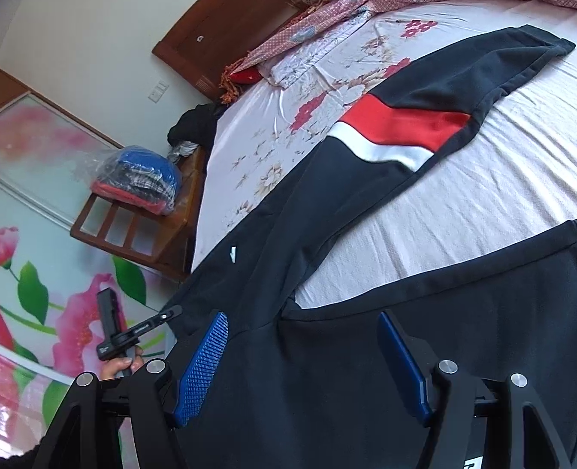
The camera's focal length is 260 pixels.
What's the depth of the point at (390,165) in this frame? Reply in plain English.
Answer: Roughly 0.272 metres from the viewpoint.
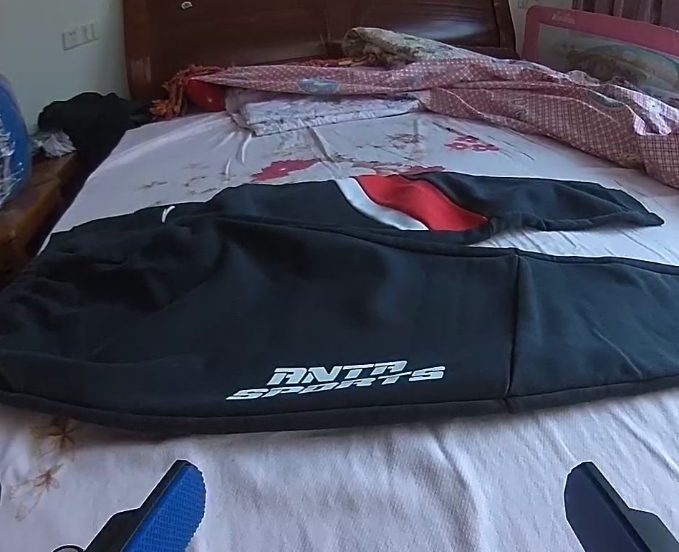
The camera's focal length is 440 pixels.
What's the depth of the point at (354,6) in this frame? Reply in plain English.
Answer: Roughly 1.687 metres from the viewpoint.
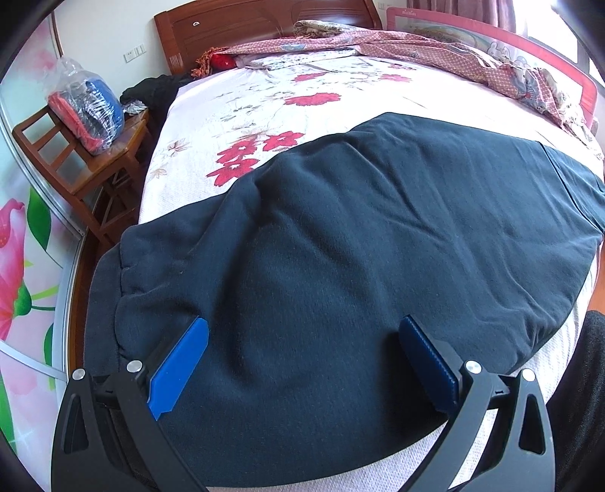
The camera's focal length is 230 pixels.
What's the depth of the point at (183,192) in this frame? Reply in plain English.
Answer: Roughly 0.234 metres from the viewpoint.
